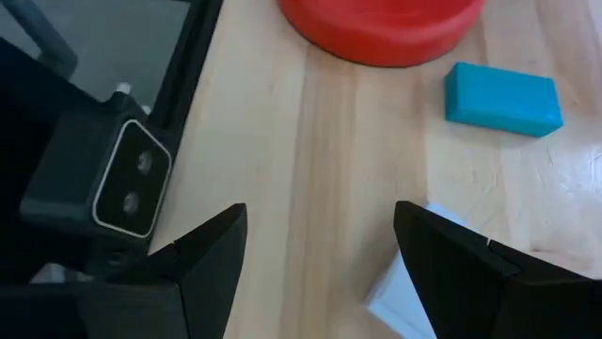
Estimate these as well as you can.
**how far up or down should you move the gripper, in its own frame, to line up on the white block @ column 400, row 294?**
4.5 centimeters down

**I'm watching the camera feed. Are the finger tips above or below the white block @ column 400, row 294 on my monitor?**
above

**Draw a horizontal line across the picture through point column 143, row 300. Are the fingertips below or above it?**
above

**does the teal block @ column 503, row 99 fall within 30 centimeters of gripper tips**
yes

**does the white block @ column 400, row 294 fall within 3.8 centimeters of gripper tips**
no

